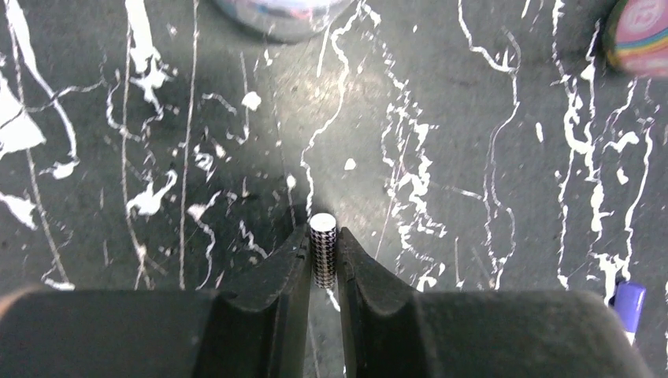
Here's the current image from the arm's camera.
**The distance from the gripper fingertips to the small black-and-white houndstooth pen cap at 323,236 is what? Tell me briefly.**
I estimate 2.2 centimetres.

